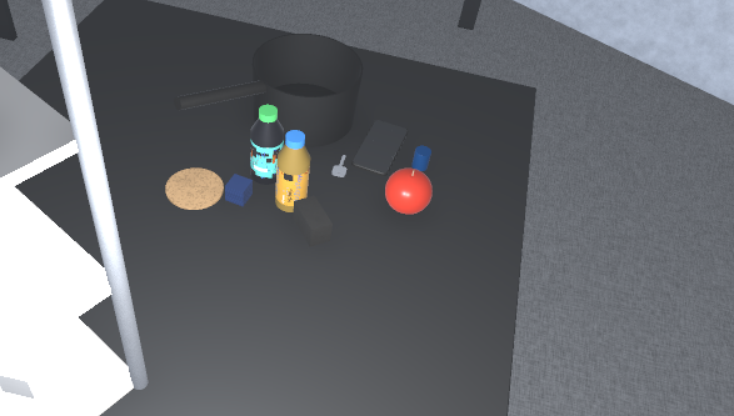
Kindly provide the distance between the bottle at [291, 171] and the coaster at [194, 189]. (in centimeters) Format: JSON
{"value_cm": 18.6}
What is the true 3D distance from the cube at [238, 190] to point [299, 118] (centimeters)? Format: JSON
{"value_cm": 18.3}
From the camera, how far is the coaster at [194, 189] (centimeters)? Format: JSON
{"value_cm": 109.9}
Where along the depth axis is the bottle at [291, 171], counting from the camera (centimeters)? Format: JSON
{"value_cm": 103.1}
